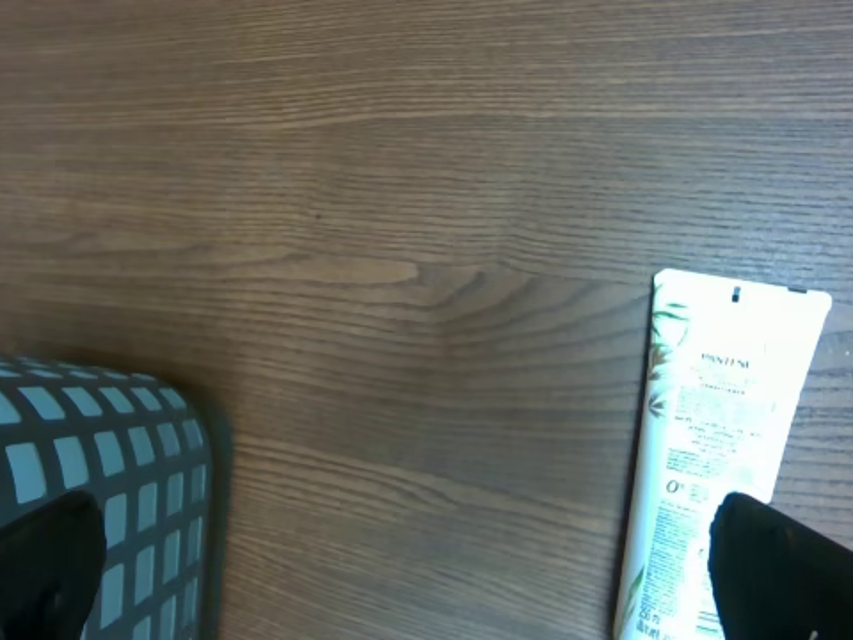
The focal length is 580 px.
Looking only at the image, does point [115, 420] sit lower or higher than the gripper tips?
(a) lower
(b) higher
b

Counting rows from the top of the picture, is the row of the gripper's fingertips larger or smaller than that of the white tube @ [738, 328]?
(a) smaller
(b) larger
b

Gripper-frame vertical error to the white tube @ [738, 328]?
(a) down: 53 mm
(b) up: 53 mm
a

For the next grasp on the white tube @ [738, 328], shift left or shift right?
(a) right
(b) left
a

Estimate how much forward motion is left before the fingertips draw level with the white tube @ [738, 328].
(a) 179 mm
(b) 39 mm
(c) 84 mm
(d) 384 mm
a

